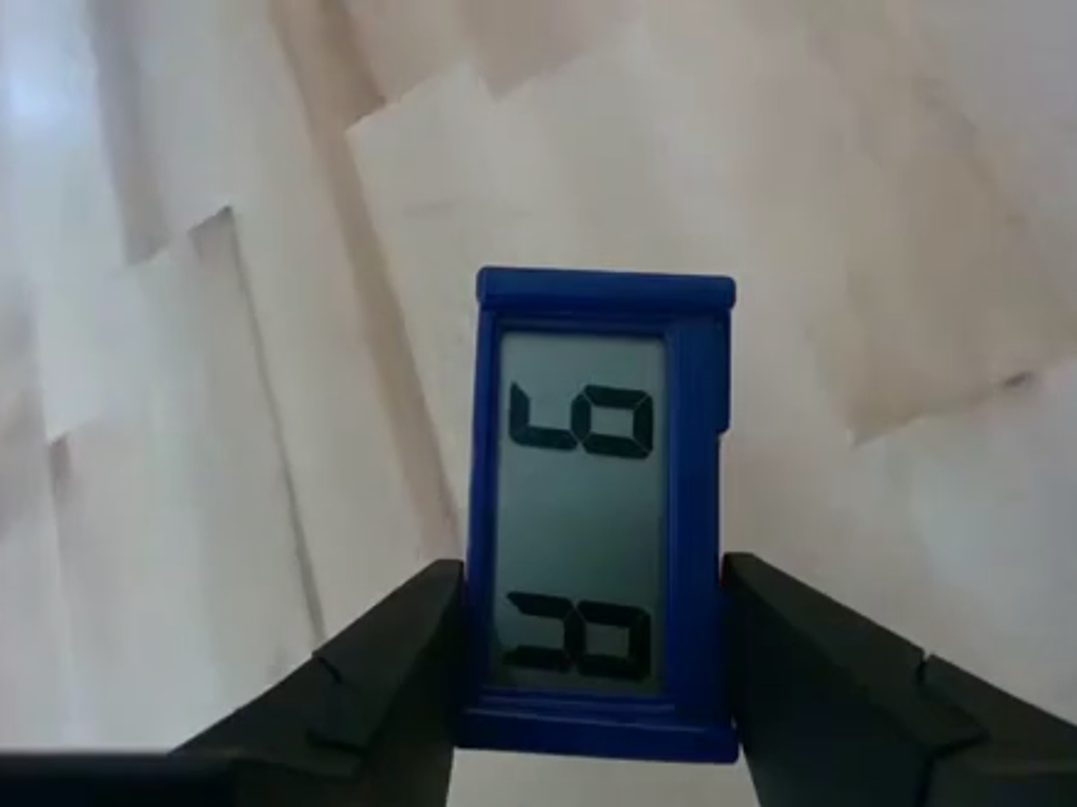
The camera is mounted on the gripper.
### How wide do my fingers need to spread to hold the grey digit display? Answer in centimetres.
Approximately 3.1 cm

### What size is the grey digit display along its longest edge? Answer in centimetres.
Approximately 5.9 cm

